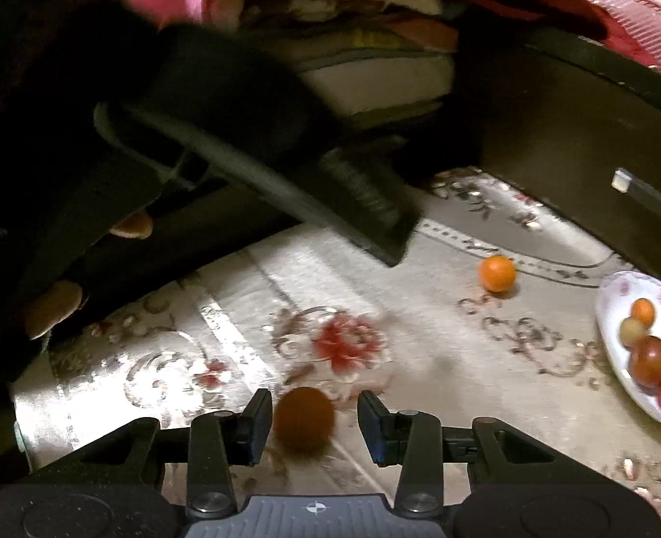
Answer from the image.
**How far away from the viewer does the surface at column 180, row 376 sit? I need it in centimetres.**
approx. 21.2 cm

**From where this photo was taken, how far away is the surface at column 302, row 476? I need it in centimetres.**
approx. 16.9 cm

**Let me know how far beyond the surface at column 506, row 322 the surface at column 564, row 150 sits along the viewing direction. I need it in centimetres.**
approx. 7.7 cm

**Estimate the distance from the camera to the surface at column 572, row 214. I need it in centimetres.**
approx. 36.1 cm

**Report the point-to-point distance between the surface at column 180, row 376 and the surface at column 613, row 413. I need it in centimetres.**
approx. 32.1 cm

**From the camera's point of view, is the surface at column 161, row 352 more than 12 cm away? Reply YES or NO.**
YES

